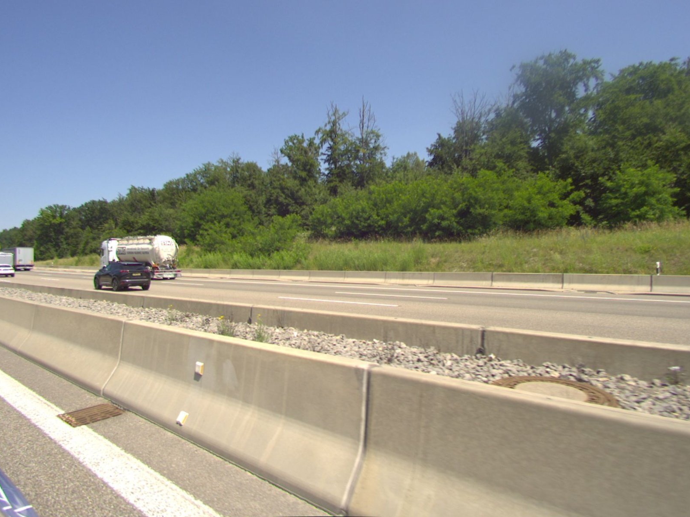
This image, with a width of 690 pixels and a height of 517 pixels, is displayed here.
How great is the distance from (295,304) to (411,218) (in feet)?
92.2

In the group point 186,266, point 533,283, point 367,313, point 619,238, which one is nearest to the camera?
point 367,313

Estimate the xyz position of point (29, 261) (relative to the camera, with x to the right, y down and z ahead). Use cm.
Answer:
(-5317, 55, 7057)

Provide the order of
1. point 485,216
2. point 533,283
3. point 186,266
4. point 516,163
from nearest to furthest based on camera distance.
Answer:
point 533,283 < point 186,266 < point 485,216 < point 516,163

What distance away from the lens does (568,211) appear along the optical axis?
35.0 meters

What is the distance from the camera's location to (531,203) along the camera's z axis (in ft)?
121

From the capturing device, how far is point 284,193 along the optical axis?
64.3m

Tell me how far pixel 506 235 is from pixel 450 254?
8779 millimetres

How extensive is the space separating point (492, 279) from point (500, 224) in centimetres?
1551

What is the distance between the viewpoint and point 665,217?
106 feet

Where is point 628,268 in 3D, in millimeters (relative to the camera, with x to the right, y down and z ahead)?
(14815, 524, 23048)

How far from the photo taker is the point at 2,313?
26.9 feet

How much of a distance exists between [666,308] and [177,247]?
105 ft

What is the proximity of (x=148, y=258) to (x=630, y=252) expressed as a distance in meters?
35.0

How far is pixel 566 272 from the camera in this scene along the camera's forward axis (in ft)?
81.3

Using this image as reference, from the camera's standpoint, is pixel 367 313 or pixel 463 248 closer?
pixel 367 313

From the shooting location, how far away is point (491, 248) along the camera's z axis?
30639mm

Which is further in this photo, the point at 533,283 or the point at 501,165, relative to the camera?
the point at 501,165

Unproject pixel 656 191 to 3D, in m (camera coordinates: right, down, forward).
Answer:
(22.86, -4.83, 32.50)

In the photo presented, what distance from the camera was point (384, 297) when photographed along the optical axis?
18.6 metres

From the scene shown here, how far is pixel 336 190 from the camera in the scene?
75964mm

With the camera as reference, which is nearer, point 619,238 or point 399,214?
point 619,238

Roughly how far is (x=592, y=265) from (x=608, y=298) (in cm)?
855
